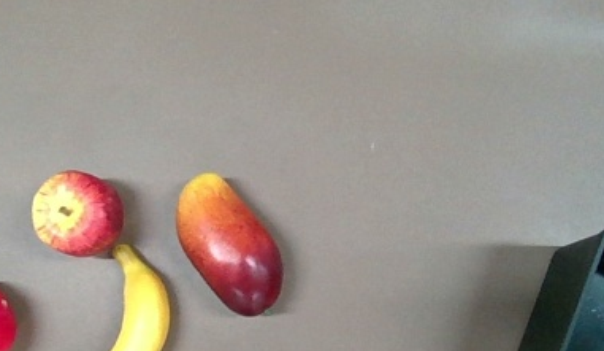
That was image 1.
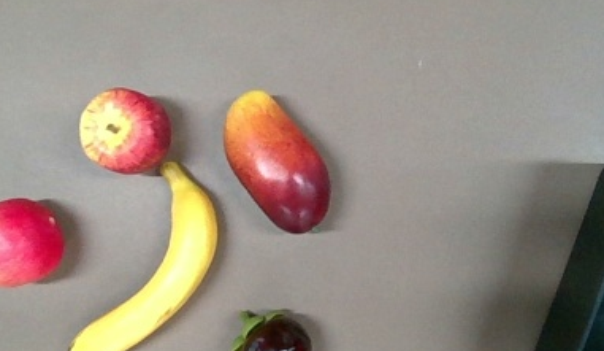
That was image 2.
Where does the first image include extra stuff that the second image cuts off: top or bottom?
top
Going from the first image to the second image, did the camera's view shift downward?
yes
